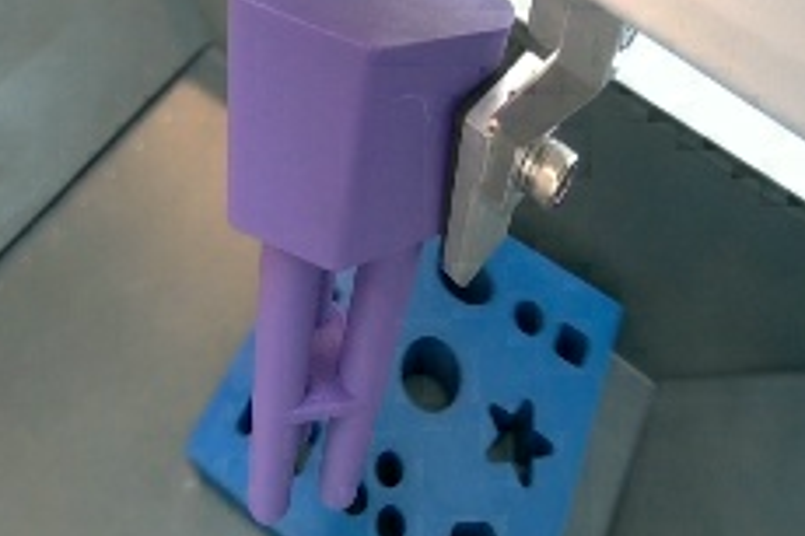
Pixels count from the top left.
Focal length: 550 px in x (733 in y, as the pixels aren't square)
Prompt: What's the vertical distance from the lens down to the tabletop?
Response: 40.0 centimetres

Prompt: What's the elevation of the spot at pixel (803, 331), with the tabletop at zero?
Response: 9.0 centimetres

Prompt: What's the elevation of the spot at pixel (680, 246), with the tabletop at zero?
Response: 8.8 centimetres

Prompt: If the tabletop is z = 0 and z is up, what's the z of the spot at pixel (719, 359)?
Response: 4.2 centimetres

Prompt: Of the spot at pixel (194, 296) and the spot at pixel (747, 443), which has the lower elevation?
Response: the spot at pixel (194, 296)

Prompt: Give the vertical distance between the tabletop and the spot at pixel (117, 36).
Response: 3.9 centimetres

